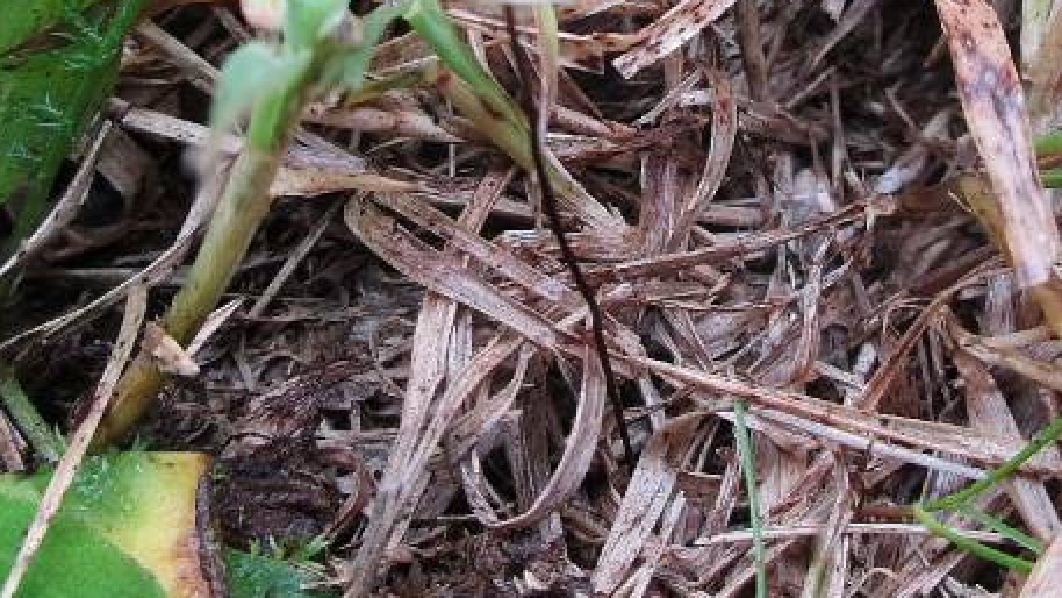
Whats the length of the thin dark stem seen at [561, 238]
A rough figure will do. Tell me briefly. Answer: Looks like 1 inch.
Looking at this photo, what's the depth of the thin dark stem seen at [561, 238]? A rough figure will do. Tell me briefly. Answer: 5 inches, roughly.
